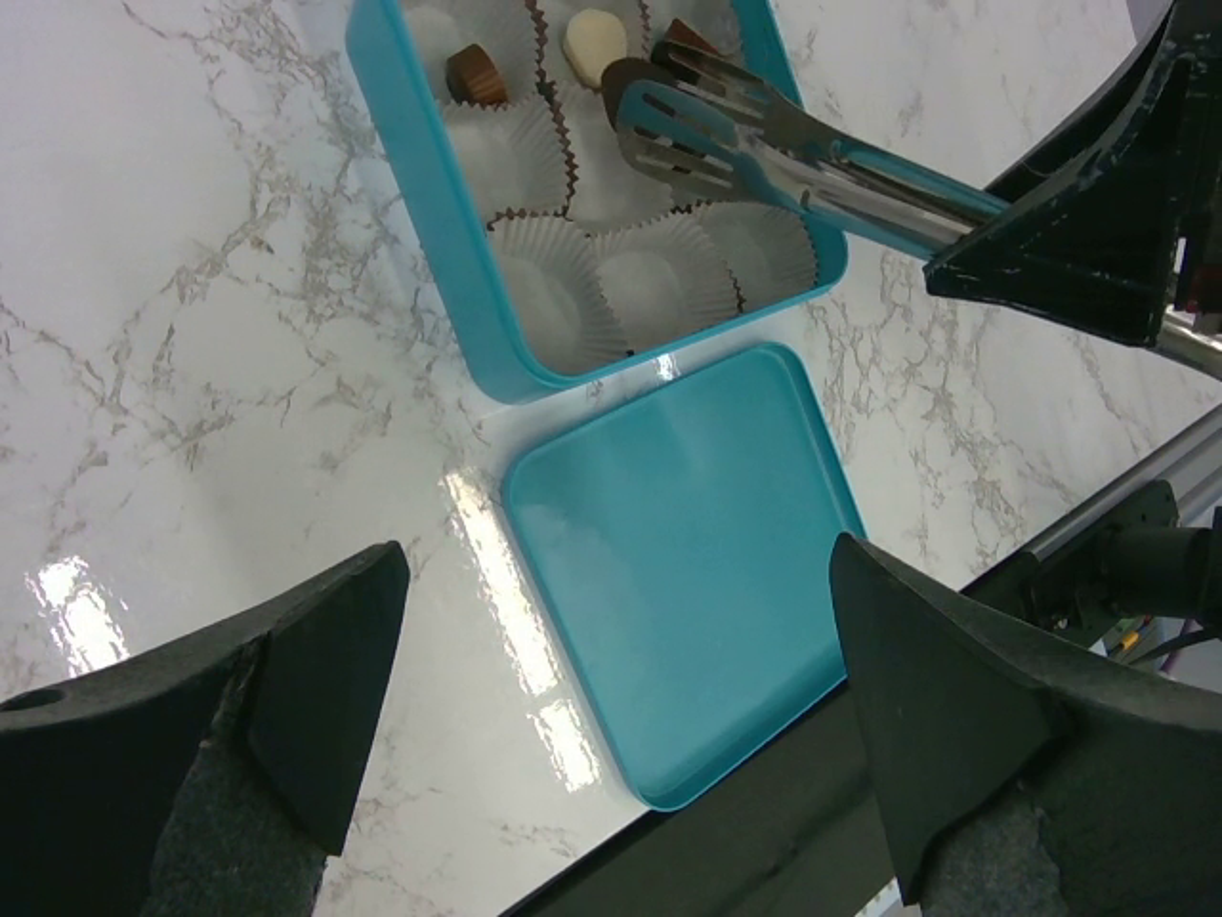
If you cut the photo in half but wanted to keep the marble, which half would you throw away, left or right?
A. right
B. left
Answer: A
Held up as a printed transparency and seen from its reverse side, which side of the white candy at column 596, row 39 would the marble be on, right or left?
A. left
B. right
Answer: B
